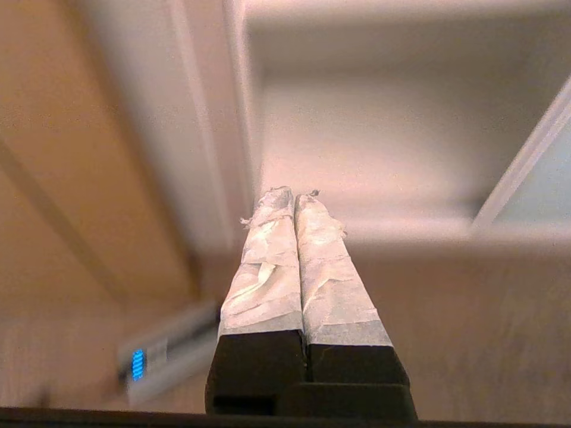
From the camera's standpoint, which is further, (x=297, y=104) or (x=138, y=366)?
(x=297, y=104)

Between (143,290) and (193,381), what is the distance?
0.208m

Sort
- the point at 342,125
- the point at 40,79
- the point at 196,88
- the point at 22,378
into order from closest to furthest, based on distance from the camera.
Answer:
the point at 40,79
the point at 196,88
the point at 22,378
the point at 342,125

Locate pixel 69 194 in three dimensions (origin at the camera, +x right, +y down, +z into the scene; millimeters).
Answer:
(-305, -28, 525)

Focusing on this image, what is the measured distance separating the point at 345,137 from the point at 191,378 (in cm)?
68.7

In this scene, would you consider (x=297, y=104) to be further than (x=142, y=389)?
Yes

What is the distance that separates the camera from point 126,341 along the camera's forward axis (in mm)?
789

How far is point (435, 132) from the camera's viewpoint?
1044 millimetres

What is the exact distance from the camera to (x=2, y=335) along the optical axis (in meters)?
0.794

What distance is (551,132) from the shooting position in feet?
2.169

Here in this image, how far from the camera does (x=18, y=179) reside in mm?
495

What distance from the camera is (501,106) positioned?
108.2cm

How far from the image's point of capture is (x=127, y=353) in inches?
28.52

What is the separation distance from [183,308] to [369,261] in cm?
43.1

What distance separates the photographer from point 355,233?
879 mm

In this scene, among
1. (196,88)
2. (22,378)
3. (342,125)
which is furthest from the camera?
(342,125)

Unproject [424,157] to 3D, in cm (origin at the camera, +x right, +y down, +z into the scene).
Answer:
(33.9, -14.0, 99.4)

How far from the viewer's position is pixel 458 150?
1.007 metres

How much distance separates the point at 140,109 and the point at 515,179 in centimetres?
67.1

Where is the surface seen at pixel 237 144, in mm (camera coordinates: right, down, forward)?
(-82, -116, 642)

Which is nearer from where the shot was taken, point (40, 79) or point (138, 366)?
point (40, 79)

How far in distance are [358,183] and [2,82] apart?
0.735m

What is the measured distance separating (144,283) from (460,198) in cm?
72.3
